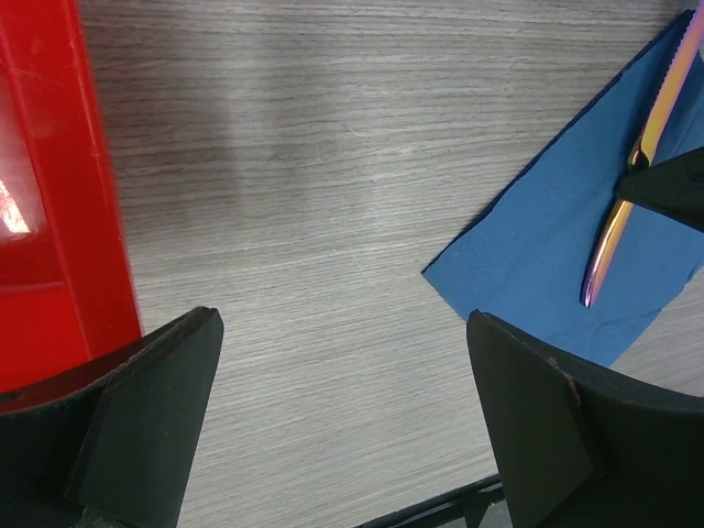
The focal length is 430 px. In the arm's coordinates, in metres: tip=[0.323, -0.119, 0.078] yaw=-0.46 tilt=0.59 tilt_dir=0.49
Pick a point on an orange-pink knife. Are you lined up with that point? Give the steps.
Orange-pink knife: at (641, 156)
Spot straight below the gripper: (294, 253)
Error right in the image ~ 0.209 m
Error up in the image ~ 0.035 m
Image right, in the arm's axes = (cos(yaw), sin(yaw)) = (cos(-0.46), sin(-0.46)) = (0.896, -0.444)
Image up, in the arm's axes = (-sin(yaw), cos(yaw)) = (0.444, 0.896)
Move = error right * image right + error up * image up = 0.209 * (0.896, -0.444) + 0.035 * (0.444, 0.896) = (0.203, -0.061) m
Target = tip + move = (0.323, -0.119) + (0.203, -0.061) = (0.526, -0.180) m
Length of the move = sqrt(0.203**2 + (-0.061)**2) = 0.212 m
Lined up (within 0.02 m)? 0.212 >= 0.02, so no
